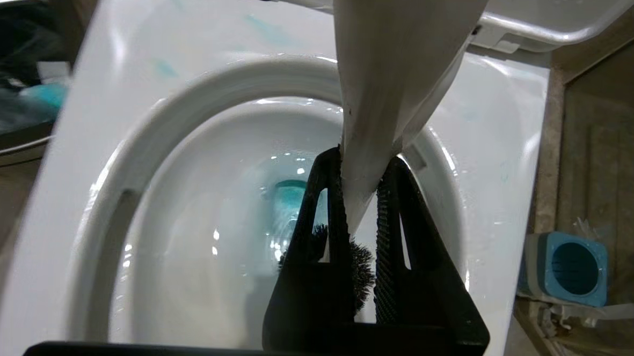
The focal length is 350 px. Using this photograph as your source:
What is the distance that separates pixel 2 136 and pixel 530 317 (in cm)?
85.6

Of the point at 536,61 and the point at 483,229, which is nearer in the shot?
the point at 483,229

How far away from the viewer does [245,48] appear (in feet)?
0.97

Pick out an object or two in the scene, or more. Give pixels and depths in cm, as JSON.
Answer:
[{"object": "blue-topped brush holder", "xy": [569, 266], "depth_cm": 54.1}]

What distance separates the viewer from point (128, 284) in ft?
1.01

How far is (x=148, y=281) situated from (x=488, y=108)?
0.35m

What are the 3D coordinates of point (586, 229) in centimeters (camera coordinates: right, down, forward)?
(47.8, 9.1, 59.6)

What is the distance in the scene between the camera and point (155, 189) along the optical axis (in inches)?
12.96

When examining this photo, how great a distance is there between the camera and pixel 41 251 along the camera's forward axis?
0.819ft

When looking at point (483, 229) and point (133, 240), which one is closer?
point (483, 229)

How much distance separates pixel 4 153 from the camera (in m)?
0.38

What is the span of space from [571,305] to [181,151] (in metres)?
0.66

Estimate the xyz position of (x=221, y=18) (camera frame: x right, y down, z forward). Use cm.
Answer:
(-8.2, -13.8, 29.8)

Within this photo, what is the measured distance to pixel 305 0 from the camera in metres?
0.30

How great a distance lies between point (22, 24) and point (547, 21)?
24.26 inches

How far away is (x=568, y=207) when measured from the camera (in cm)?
70.1

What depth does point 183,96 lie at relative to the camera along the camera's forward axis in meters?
0.29

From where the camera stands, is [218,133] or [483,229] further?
[218,133]
